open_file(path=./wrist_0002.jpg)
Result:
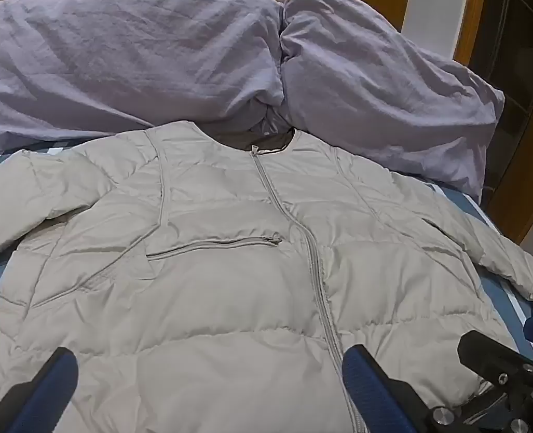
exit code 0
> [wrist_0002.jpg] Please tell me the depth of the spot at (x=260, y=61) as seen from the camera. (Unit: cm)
roughly 55.0 cm
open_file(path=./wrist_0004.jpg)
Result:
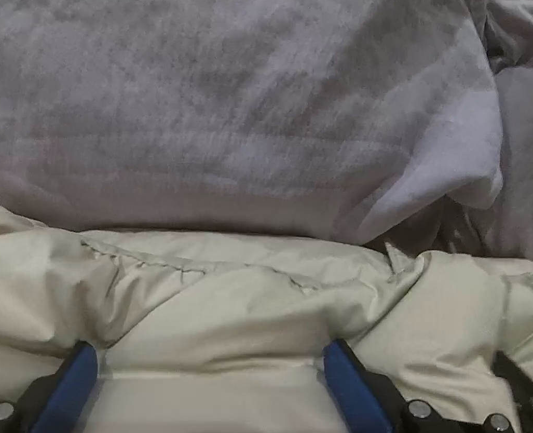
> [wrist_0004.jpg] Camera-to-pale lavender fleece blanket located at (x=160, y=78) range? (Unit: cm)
roughly 10.5 cm
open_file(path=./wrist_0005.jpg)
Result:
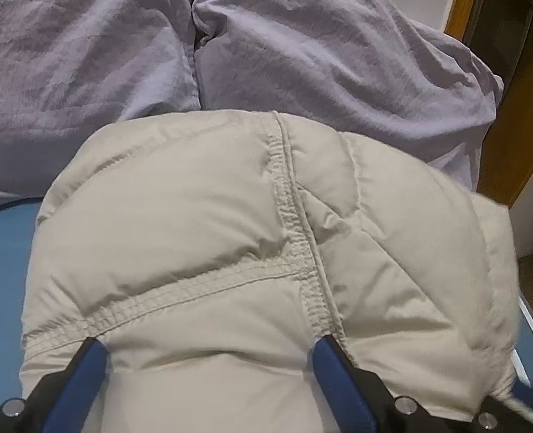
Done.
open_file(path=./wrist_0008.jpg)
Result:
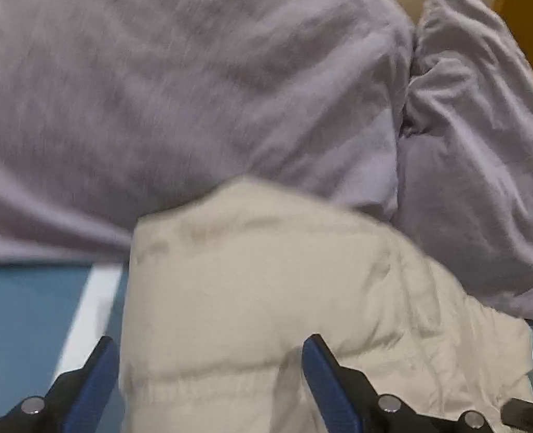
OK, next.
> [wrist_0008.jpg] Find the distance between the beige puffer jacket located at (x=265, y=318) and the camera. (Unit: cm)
roughly 13.0 cm
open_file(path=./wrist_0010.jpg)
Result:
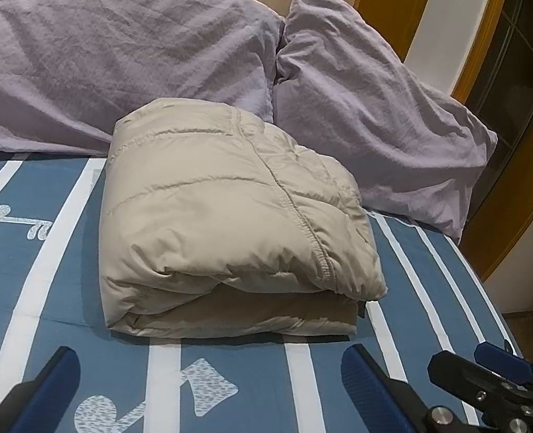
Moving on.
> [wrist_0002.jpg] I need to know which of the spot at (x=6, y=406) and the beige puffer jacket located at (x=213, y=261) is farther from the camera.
the beige puffer jacket located at (x=213, y=261)
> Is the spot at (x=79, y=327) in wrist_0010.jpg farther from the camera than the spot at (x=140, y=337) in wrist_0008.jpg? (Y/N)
Y
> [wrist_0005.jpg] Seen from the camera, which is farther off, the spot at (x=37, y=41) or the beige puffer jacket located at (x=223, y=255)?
the spot at (x=37, y=41)
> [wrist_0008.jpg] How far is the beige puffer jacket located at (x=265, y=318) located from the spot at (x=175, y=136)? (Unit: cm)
roughly 15.0 cm
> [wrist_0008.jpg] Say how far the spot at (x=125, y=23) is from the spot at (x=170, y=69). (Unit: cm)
roughly 4.9 cm
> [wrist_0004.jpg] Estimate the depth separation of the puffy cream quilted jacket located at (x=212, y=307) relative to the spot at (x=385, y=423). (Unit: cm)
roughly 3.5 cm
